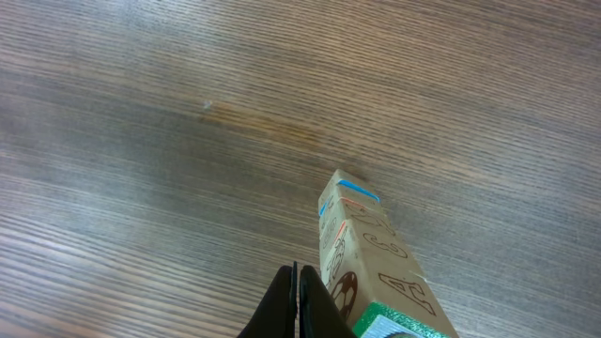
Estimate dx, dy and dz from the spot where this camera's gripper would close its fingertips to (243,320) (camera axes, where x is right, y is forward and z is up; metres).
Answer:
(-0.046, 0.167, -0.097)

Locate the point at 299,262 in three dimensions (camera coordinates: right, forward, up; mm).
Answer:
(1, 246, -76)

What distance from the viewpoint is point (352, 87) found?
21.3 centimetres

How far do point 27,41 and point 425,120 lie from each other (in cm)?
29.2

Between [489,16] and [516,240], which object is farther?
[516,240]

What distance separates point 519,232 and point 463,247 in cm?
4.2

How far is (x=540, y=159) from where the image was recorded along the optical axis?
0.215m

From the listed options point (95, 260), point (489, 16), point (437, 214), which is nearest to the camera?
point (489, 16)

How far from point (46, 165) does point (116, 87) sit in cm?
9.0

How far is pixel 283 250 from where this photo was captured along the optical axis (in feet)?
0.801

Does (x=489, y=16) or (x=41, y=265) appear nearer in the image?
(x=489, y=16)

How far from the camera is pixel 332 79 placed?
21.2 cm

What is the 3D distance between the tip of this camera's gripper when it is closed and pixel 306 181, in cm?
13.8

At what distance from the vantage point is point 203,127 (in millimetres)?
225

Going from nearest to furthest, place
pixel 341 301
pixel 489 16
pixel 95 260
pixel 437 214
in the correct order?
pixel 341 301 < pixel 489 16 < pixel 437 214 < pixel 95 260

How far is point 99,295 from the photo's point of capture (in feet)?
0.873

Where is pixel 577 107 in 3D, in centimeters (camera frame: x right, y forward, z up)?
(19.1, 20.6, 4.2)

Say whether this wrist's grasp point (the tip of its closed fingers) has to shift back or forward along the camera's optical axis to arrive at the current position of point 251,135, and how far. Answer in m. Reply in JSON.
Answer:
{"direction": "forward", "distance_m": 0.130}

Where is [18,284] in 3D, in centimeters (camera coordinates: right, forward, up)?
(-24.9, 26.9, -10.4)

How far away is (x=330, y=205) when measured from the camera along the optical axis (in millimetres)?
181

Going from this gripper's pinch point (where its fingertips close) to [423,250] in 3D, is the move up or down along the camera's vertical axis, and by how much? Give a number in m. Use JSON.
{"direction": "down", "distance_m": 0.029}

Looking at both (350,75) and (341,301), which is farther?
(350,75)

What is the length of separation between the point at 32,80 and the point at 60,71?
0.079ft

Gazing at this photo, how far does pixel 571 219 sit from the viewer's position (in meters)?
0.224

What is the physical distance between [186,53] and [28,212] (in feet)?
0.627

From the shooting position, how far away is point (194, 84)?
21.9cm

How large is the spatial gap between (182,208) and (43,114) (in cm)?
12.7
